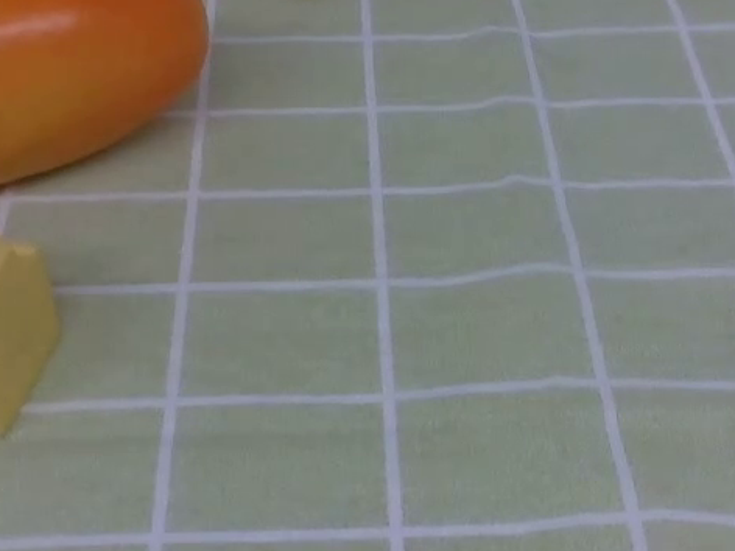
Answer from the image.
How much farther away does the surface at (626, 30) sit than the surface at (618, 382), in millimetres?
Just about 118 millimetres.
Give me the depth of the surface at (481, 477). In millimetres, please.
Somewhere near 293 millimetres.
Tell me the distance between the camera and the surface at (39, 284). In millimetres, please.
312 millimetres or so.
